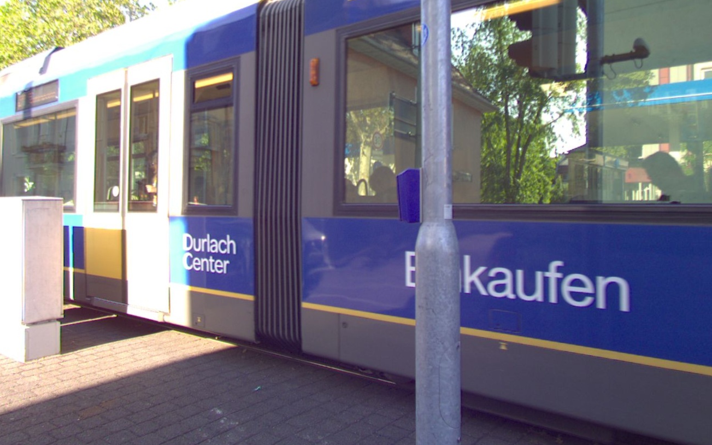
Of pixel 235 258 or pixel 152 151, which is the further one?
pixel 152 151

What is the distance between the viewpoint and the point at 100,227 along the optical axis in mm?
5549

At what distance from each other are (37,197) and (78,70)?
1.92 metres

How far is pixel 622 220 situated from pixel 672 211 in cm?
20

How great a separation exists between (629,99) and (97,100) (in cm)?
501

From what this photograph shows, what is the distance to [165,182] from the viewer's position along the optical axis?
507 centimetres

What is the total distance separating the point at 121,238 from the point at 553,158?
4.15 metres

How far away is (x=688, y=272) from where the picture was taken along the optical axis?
260cm

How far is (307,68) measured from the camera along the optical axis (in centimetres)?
401

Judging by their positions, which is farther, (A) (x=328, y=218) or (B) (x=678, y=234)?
(A) (x=328, y=218)

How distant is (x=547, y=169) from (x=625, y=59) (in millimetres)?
605

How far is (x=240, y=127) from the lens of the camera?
4.33m

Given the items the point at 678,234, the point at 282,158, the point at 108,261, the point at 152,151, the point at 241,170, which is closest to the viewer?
the point at 678,234

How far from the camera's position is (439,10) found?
1880 mm

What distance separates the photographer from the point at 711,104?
2.55 meters

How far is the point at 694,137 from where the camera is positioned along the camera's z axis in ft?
8.47

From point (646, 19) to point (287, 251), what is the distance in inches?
99.6

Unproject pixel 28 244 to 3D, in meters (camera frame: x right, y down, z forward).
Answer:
(-2.80, 0.19, 4.38)

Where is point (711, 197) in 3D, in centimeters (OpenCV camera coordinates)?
(153, -11, 257)

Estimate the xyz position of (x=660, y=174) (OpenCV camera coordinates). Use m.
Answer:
(1.44, -0.23, 2.79)

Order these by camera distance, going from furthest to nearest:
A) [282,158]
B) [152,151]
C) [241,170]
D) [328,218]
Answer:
[152,151]
[241,170]
[282,158]
[328,218]

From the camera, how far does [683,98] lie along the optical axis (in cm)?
261

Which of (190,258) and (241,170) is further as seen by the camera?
(190,258)
